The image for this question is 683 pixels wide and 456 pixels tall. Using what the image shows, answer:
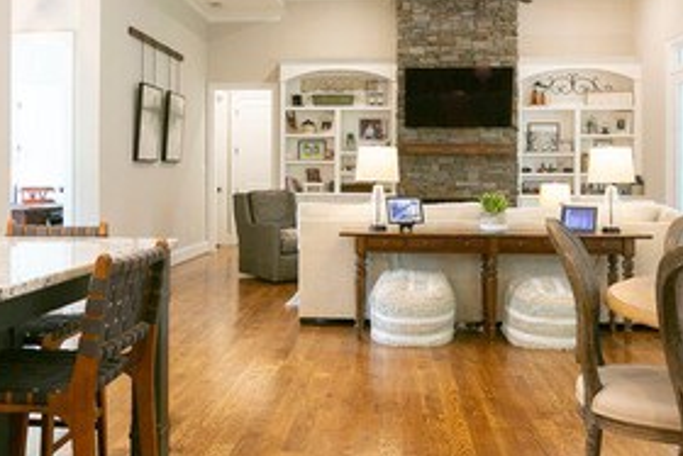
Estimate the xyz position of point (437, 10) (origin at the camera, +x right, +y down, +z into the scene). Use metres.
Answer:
(1.21, -2.73, 8.70)

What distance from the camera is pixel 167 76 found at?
769 centimetres

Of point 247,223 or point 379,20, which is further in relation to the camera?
point 379,20

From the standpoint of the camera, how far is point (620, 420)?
213cm

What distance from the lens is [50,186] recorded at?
7.85 metres

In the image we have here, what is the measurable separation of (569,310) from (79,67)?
4.41m

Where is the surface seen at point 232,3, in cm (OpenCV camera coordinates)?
(-134, -279, 858)

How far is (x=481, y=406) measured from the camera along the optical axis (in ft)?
11.5

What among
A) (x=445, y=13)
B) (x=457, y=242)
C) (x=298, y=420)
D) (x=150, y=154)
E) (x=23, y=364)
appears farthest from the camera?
(x=445, y=13)

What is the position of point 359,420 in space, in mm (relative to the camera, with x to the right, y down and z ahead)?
(84, 870, 3305)

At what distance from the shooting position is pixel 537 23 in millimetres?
9025

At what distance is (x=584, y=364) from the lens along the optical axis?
7.45ft

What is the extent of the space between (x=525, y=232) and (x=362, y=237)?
1.10 meters

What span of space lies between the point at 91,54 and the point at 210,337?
2.71 meters

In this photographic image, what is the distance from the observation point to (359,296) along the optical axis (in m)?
4.83

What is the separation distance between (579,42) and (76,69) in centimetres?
618

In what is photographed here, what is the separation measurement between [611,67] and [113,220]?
20.3ft

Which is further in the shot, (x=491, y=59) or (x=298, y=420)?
(x=491, y=59)

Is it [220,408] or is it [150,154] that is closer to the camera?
[220,408]

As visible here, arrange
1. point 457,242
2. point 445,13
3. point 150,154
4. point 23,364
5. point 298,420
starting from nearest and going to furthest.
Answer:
point 23,364
point 298,420
point 457,242
point 150,154
point 445,13

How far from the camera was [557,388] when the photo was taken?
12.4ft

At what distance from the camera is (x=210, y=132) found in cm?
951

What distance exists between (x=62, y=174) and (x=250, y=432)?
18.8 ft
